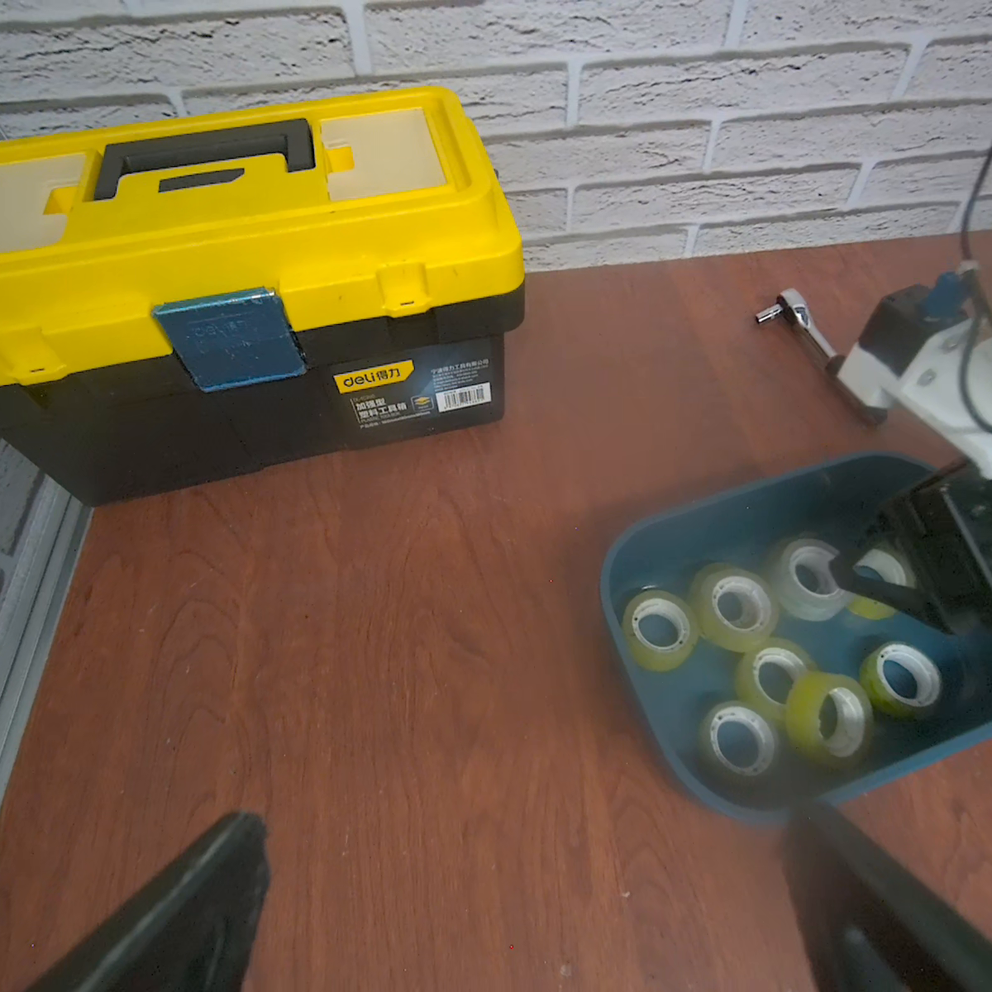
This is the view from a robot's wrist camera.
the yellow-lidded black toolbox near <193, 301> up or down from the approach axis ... up
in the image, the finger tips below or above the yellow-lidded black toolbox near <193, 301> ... below
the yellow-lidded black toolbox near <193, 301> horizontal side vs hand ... left
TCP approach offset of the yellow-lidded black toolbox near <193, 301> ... 0.267 metres
